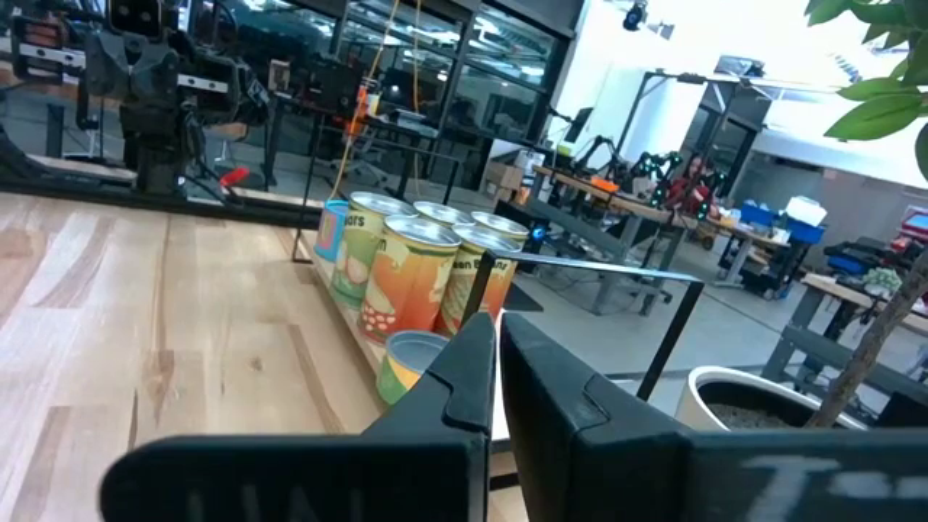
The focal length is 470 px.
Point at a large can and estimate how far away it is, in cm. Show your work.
Pixel: (411, 270)
Edges: (372, 272), (443, 292)
Size in the image = √((443 − 372)² + (292 − 272)²) = 74 px
Physical size ≈ 6.1 cm
Depth = focal length × physical size / size in the image = 470 × 6.1 / 74 = 38.7 cm
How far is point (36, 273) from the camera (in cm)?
42.3
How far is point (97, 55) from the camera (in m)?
0.436
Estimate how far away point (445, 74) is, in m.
4.902
